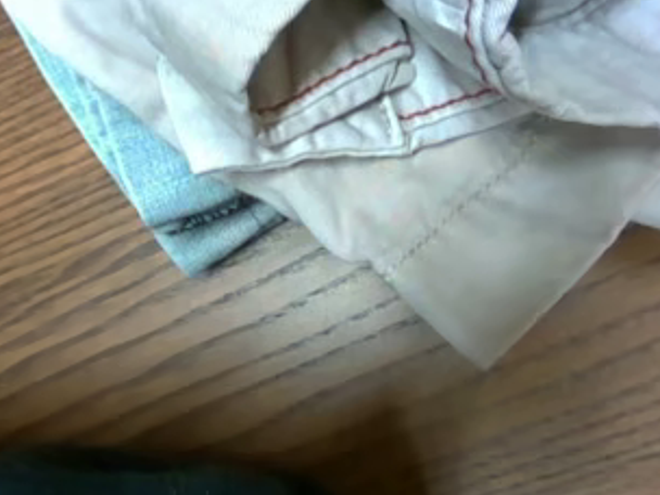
Find the distance between the spot at (580, 18) and the camera. Reply in plain English.
Around 0.135m.
Guess how far the spot at (176, 289) is from the lens. Reply in plain English.
Roughly 0.224m from the viewpoint.
In terms of depth, which comes first from the camera: the spot at (292, 174) or the spot at (122, 207)? Reply in plain English.
The spot at (292, 174) is closer.
Judging from the image, how far is the spot at (422, 357) from the spot at (430, 446)? Reply in plain English.
Around 0.027m.
Guess how far the spot at (96, 200) is from the lens. Reply in plain English.
The camera is 0.229m from the spot at (96, 200).
